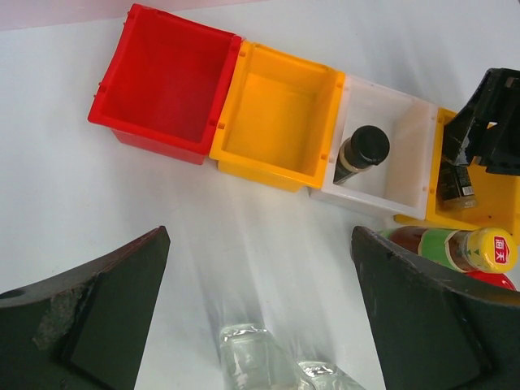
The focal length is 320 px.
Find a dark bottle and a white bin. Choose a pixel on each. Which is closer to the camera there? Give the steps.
Dark bottle: pixel (367, 148), depth ~ 31.3 cm
White bin: pixel (392, 188), depth ~ 40.4 cm
Depths: 31.3 < 40.4
Closer to the camera: dark bottle
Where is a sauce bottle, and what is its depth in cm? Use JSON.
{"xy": [486, 249], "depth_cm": 22.1}
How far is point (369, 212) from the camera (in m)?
0.399
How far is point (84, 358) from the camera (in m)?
0.082
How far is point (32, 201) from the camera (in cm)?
34.8
